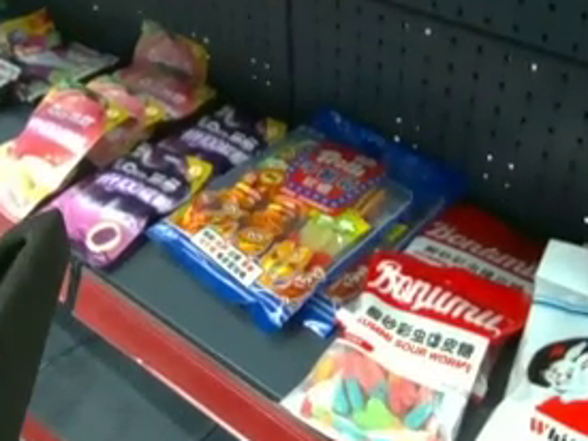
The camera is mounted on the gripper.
The point at 165,240 and the candy bags at 283,217 sit about 4 in from each other.
The point at 323,84 and the point at 169,125 sit about 7 in from each other.
The point at 1,183 and the point at 522,219 sit about 20 in from each other.
The point at 368,369 and the point at 84,412 sit about 24 in from each other.
The distance from the camera to the candy bags at 283,217 is 24 in.
In camera coordinates, the point at 368,369 has a depth of 20 in.
Looking at the point at 165,240 and the point at 169,125, the one further back is the point at 169,125.
